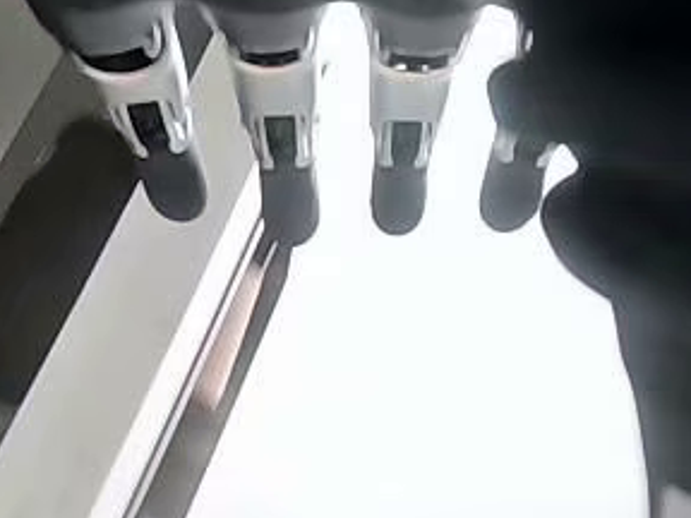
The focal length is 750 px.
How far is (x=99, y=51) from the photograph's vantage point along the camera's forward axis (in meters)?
0.12

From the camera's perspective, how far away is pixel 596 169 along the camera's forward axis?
6.4 centimetres

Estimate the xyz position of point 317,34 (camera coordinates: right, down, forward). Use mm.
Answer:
(-4, -34, 124)

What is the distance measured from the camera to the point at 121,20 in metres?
0.10

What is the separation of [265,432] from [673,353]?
785mm

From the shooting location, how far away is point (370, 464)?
791mm

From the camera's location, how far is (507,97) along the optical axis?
75 mm

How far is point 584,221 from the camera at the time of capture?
6.2 cm

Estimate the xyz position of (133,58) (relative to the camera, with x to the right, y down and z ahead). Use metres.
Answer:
(-0.033, -0.030, 0.123)

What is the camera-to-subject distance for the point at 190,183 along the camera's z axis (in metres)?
0.16

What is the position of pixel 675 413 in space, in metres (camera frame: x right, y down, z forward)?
(0.027, 0.012, 0.058)

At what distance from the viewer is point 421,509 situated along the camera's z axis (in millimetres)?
764

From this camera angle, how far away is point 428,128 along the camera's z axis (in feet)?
0.48
